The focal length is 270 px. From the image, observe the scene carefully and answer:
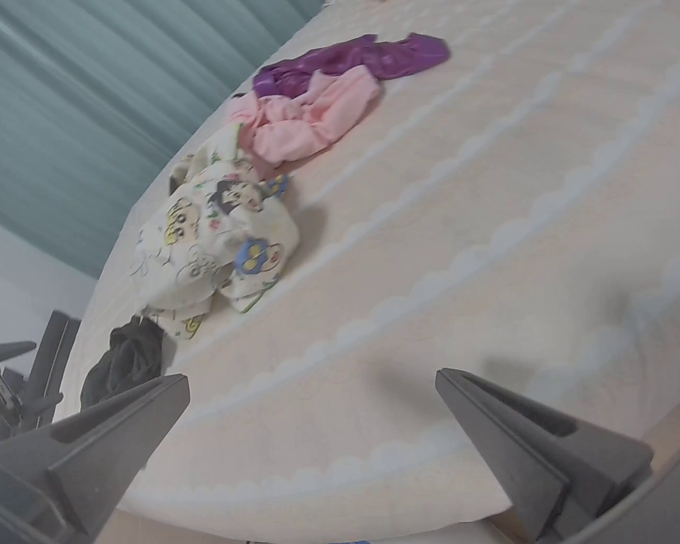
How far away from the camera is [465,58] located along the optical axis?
0.228m

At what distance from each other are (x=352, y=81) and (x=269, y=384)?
1.070 feet

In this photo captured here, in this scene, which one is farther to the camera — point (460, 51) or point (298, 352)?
point (460, 51)

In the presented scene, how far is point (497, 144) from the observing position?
0.173 metres

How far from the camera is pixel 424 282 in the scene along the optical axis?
0.165 m

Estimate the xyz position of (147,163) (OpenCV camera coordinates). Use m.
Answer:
(-1.286, -0.715, 1.459)

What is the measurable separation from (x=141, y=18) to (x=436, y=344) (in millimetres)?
1843

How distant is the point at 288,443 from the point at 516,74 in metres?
0.342

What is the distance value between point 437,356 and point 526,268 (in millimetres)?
67

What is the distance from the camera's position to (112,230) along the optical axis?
1751 millimetres

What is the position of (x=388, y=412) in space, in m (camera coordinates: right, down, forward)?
(0.028, 0.077, 0.142)

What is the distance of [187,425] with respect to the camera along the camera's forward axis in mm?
224

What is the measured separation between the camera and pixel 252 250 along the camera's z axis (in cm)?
20.1

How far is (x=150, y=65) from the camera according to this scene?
3.345 feet

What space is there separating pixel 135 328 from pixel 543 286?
0.449 meters

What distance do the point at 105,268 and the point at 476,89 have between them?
4.808 ft

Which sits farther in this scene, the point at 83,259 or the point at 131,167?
the point at 83,259

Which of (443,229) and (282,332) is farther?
(282,332)

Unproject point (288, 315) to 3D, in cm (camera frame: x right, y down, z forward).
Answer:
(-4.1, 3.6, 21.9)

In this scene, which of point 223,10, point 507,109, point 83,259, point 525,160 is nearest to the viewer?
point 525,160

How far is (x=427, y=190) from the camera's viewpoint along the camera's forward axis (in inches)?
7.62

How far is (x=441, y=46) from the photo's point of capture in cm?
24.3

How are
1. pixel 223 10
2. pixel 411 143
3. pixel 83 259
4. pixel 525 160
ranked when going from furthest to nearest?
pixel 83 259
pixel 223 10
pixel 411 143
pixel 525 160
